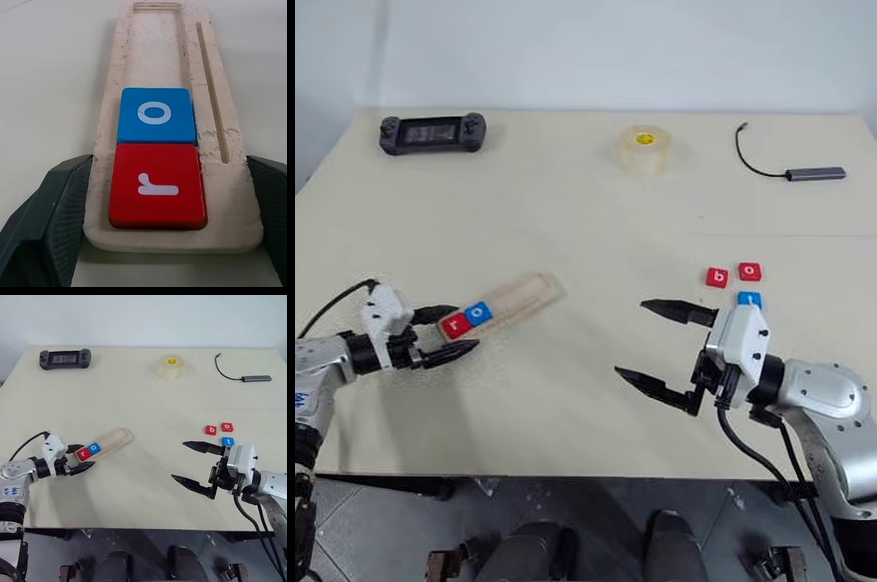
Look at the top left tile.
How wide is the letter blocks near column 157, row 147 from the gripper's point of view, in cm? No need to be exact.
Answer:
3
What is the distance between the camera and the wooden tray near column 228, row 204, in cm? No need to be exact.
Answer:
9
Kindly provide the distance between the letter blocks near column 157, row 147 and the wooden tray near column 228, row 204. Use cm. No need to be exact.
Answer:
3
